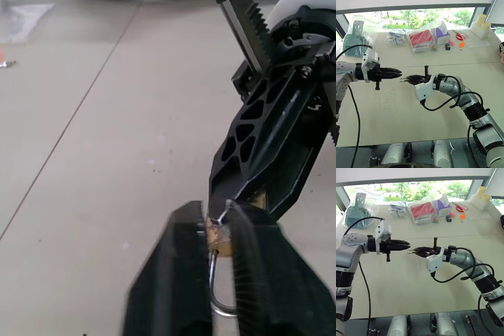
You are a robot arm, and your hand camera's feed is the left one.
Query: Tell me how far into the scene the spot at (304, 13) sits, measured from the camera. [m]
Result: 0.151
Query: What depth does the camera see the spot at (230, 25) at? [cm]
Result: 14.4
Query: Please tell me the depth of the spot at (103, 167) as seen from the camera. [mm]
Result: 316
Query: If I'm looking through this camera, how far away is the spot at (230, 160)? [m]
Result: 0.137
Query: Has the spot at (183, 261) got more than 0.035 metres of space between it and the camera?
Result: Yes
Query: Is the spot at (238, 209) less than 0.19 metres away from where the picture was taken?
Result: Yes
